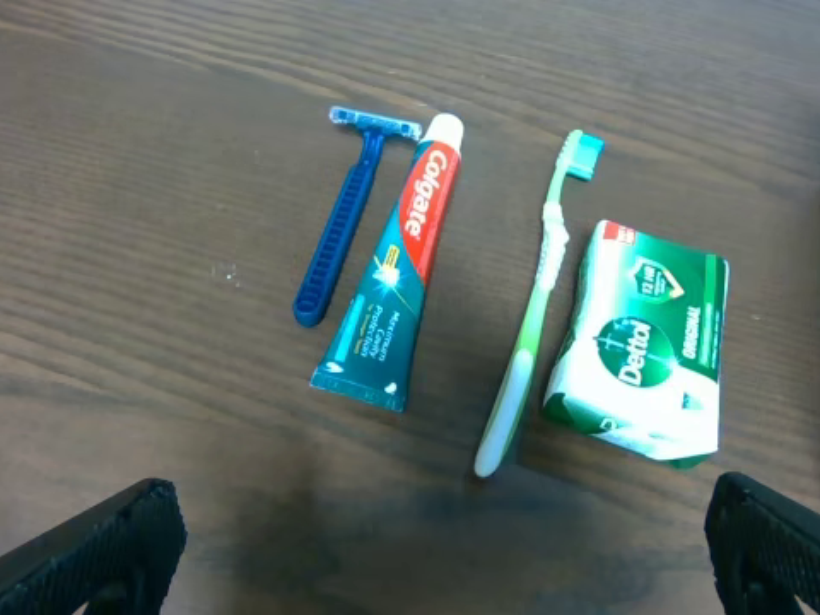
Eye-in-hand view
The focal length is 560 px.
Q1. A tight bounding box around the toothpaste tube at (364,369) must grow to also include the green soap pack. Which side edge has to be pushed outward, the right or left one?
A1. right

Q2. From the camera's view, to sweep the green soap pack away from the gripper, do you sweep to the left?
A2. no

